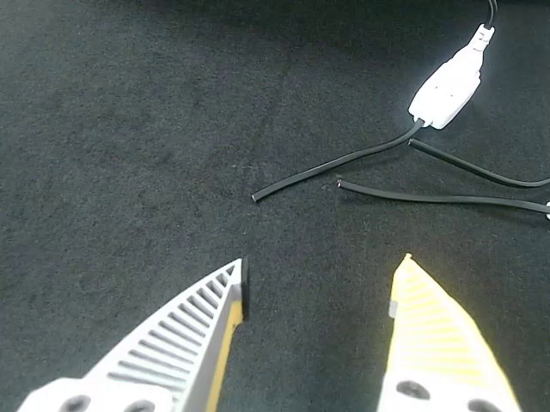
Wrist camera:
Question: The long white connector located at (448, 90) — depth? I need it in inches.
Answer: Somewhere near 10.4 in.

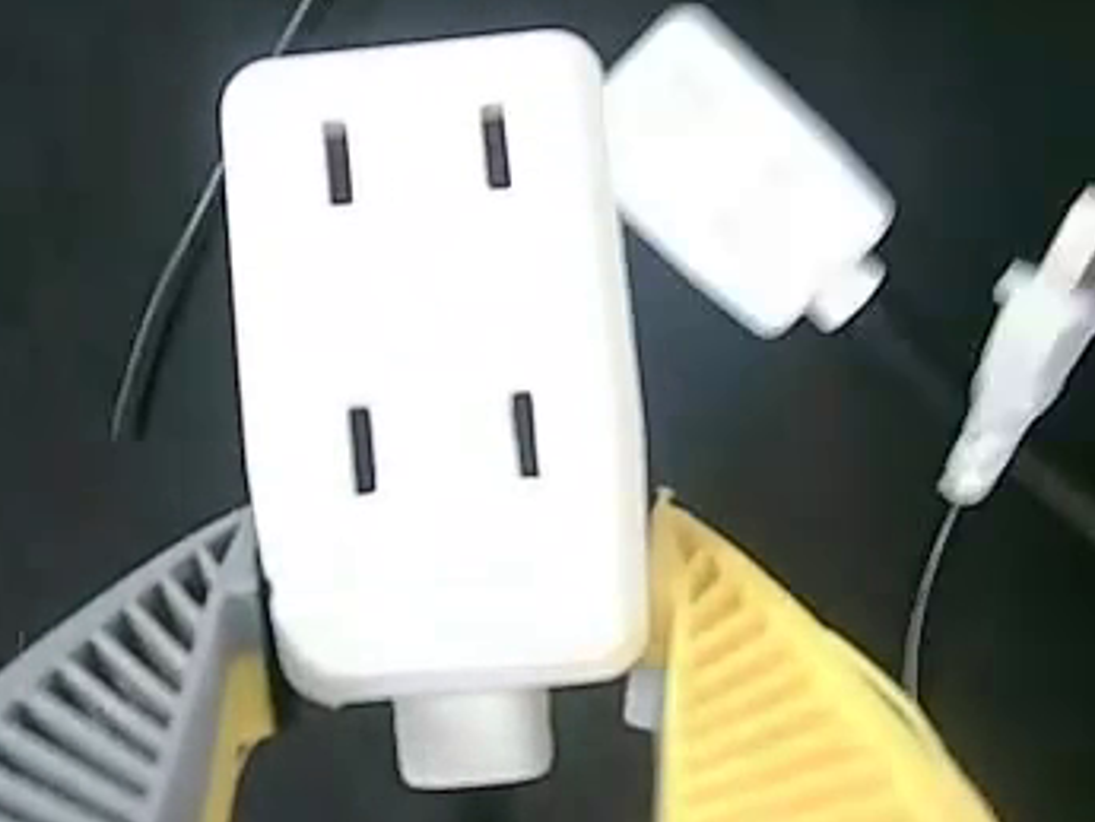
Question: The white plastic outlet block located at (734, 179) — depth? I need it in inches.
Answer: Somewhere near 9.0 in.

